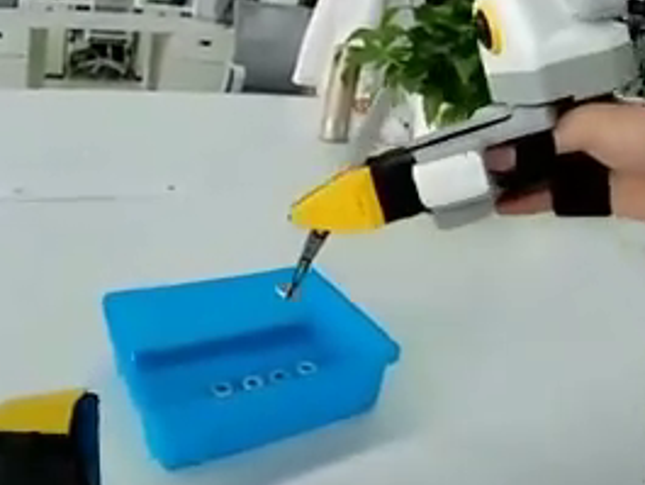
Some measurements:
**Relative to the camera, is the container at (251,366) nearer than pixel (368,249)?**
Yes

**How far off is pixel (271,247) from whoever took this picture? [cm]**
Somewhere near 54.2 cm.

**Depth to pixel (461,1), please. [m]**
It's 0.772 m away.

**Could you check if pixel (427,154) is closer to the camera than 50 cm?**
Yes

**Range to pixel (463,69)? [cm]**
Roughly 65.6 cm from the viewpoint.

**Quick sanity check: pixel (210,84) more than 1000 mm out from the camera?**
Yes

